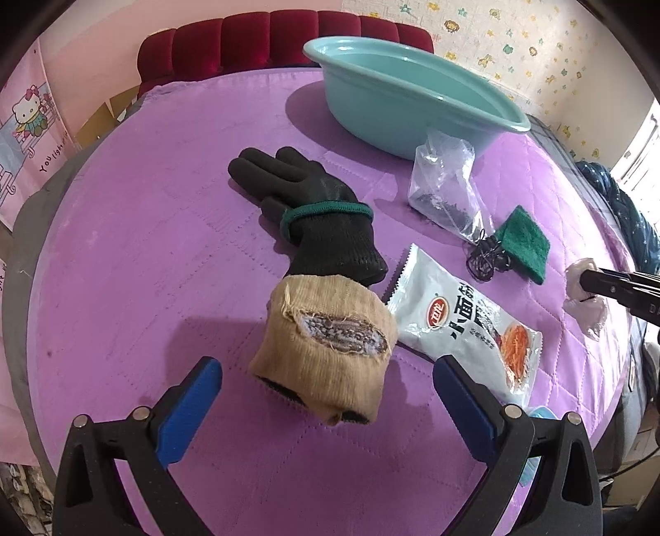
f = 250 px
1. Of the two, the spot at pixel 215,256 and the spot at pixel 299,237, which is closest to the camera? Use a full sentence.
Of the spot at pixel 215,256 and the spot at pixel 299,237, the one in front from the camera's view is the spot at pixel 299,237.
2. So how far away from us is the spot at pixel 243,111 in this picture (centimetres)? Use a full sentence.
Seen from the camera, the spot at pixel 243,111 lies at a depth of 24.9 centimetres.
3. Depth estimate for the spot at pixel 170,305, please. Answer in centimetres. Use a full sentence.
The spot at pixel 170,305 is at a depth of 14.3 centimetres.
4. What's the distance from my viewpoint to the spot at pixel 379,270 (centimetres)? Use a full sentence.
From the viewpoint of this photo, the spot at pixel 379,270 is 13.6 centimetres away.
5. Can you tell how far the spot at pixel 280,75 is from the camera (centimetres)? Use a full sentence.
From the lens, the spot at pixel 280,75 is about 31.8 centimetres away.
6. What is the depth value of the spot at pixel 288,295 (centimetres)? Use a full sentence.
From the viewpoint of this photo, the spot at pixel 288,295 is 11.6 centimetres away.
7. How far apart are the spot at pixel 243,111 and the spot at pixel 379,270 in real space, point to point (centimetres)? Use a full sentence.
The distance separating the spot at pixel 243,111 and the spot at pixel 379,270 is roughly 26.9 centimetres.
